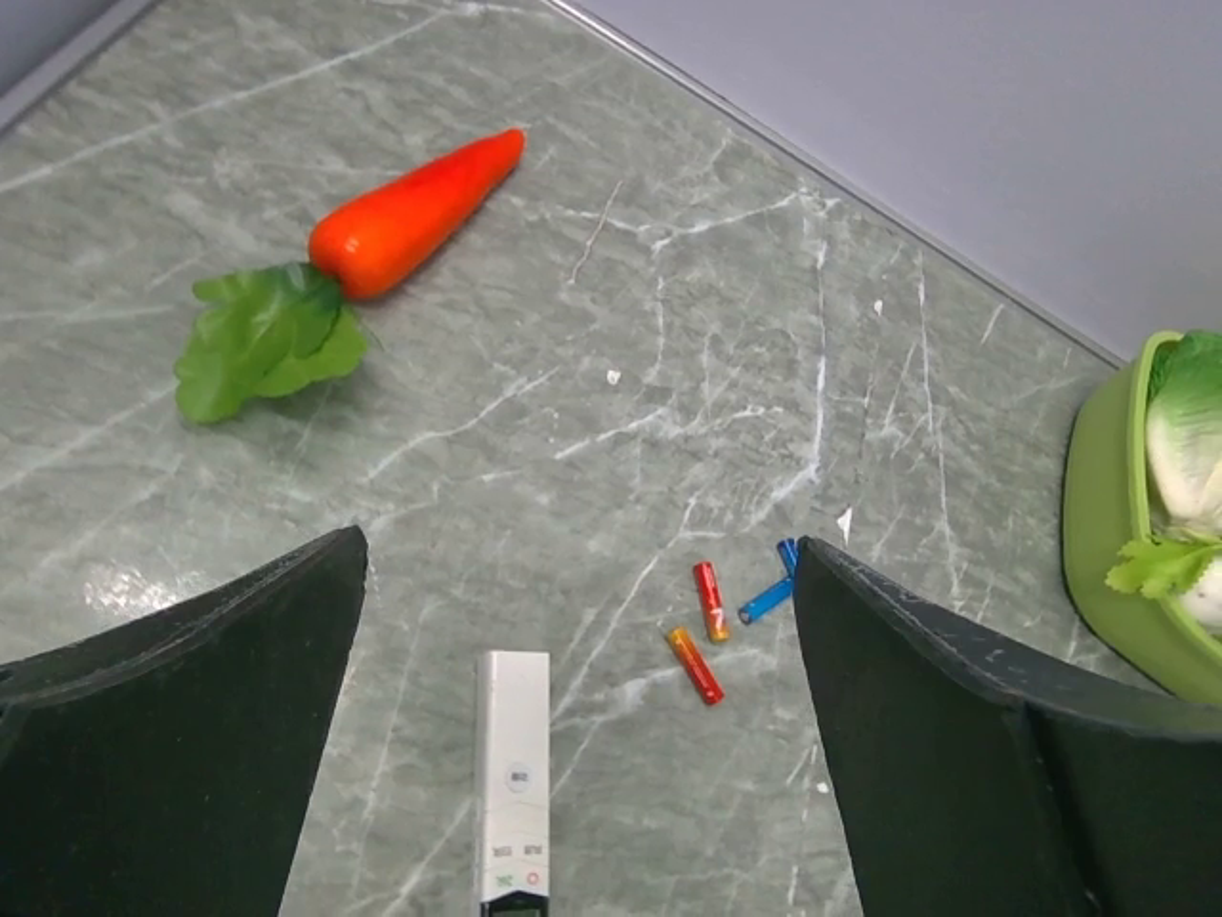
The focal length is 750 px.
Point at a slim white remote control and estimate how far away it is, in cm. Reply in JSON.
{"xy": [516, 692], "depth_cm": 33.8}
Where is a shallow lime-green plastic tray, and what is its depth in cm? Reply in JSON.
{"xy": [1156, 635], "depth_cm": 48.2}
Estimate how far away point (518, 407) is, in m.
0.415
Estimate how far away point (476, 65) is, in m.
0.503
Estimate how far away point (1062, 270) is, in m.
0.647
